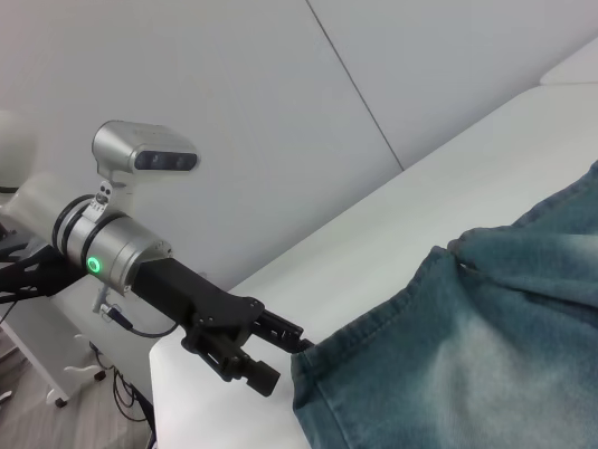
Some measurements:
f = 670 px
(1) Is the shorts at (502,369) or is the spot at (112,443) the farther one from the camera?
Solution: the spot at (112,443)
